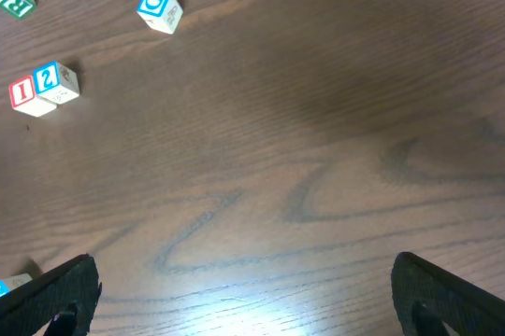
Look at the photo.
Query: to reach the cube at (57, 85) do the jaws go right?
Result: no
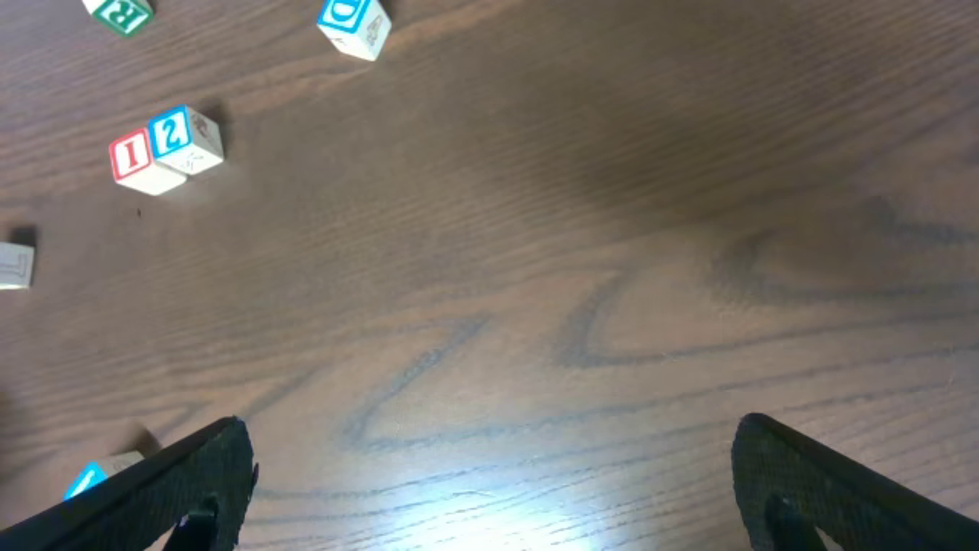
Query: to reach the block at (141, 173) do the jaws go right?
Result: no
